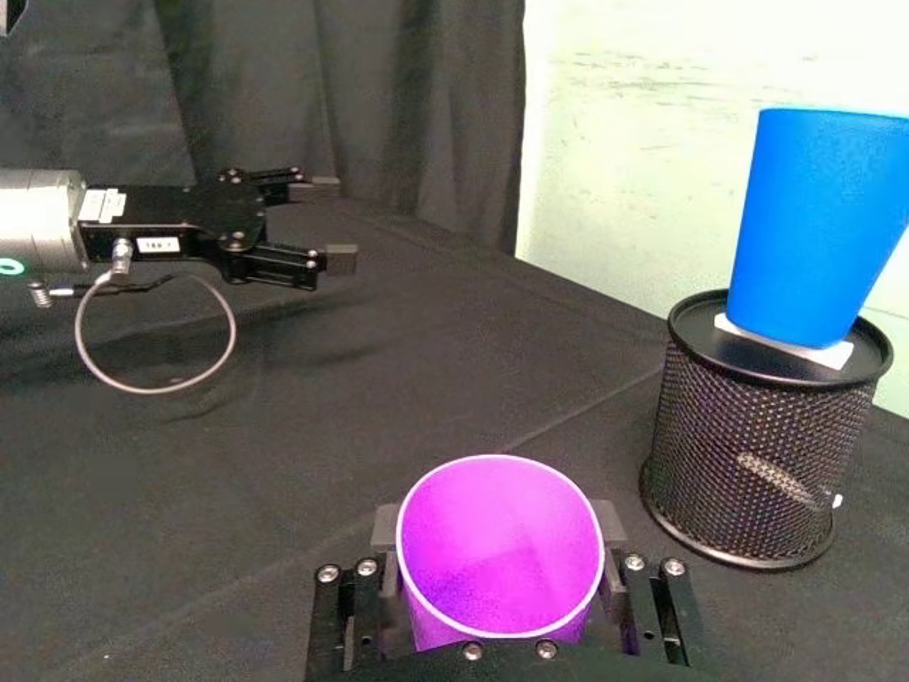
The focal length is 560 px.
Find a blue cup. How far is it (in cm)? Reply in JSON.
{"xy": [817, 229], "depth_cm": 19.4}
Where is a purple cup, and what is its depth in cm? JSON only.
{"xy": [496, 561], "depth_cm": 17.1}
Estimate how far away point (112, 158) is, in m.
0.663
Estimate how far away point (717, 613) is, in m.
0.226
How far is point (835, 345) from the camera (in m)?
0.219
